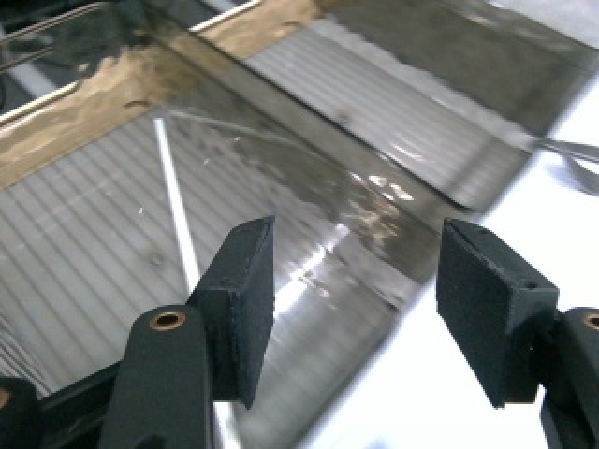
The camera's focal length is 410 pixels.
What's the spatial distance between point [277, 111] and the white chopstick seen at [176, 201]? ~9.8 centimetres
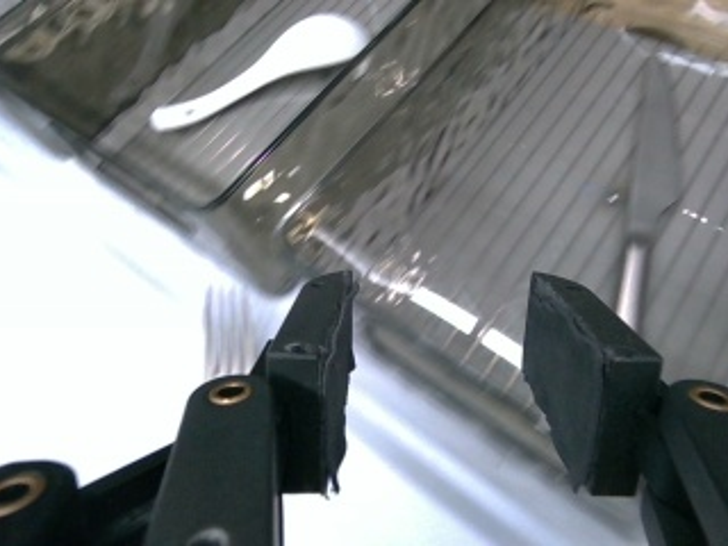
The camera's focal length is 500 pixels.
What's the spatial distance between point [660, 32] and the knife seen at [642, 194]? ~11.0 centimetres
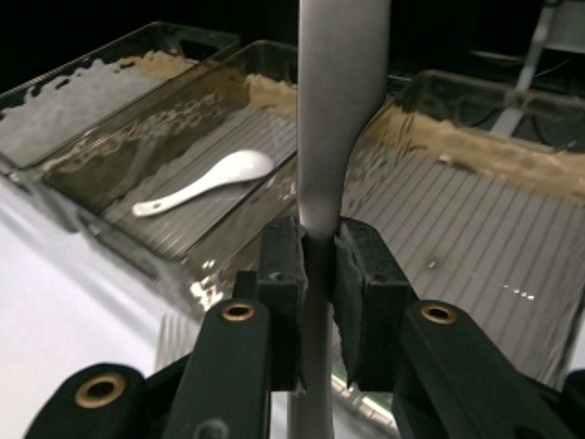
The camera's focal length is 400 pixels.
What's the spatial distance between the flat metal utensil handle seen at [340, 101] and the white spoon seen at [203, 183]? ~28.8 centimetres
